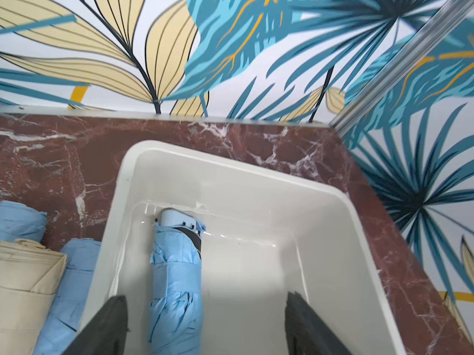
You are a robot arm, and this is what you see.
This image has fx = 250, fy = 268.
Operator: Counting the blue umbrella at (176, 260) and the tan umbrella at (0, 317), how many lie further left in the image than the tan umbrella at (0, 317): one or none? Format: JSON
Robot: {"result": "none"}
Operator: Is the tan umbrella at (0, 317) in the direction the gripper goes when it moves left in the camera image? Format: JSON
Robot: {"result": "yes"}
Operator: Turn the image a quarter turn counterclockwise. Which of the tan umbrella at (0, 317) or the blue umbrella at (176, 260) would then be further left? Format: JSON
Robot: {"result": "the blue umbrella"}
